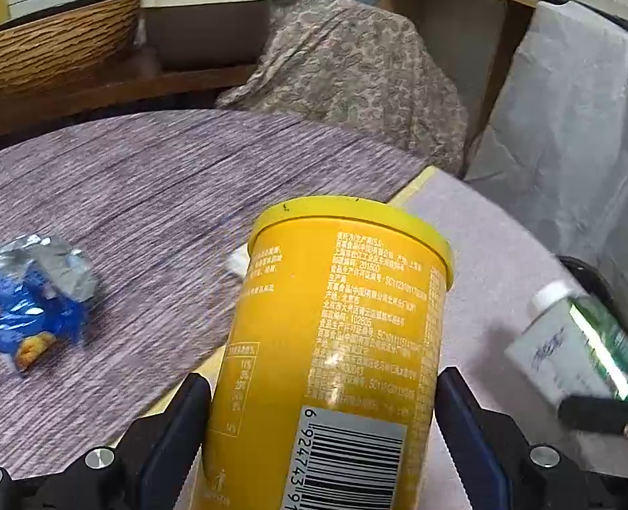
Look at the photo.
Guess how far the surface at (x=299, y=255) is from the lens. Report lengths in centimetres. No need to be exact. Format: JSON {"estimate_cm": 11}
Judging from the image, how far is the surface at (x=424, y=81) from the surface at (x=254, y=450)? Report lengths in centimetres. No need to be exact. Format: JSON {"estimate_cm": 93}
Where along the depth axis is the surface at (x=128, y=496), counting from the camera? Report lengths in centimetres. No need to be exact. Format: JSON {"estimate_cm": 7}
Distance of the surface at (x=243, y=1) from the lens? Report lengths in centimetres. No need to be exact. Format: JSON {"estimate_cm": 59}
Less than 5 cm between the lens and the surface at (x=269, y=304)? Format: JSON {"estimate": false}
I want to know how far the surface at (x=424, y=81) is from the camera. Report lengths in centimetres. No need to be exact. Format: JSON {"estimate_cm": 86}
